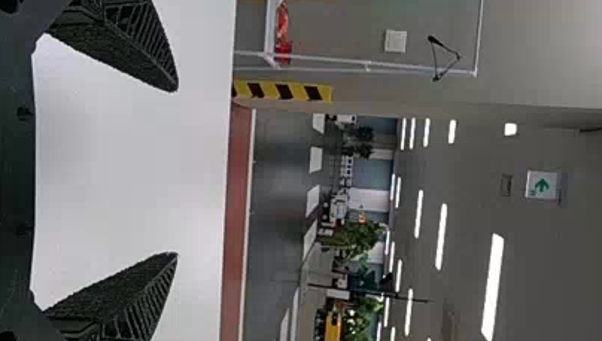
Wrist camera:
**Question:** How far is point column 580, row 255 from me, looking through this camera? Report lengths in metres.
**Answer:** approx. 2.34 m

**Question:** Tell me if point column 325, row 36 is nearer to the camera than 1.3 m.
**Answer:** nope

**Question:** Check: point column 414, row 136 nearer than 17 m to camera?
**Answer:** yep

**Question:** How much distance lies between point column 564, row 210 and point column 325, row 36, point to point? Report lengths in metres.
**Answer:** approx. 2.38 m

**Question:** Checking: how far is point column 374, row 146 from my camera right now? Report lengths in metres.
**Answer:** approx. 11.11 m

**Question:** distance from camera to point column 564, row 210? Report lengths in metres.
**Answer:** approx. 2.57 m

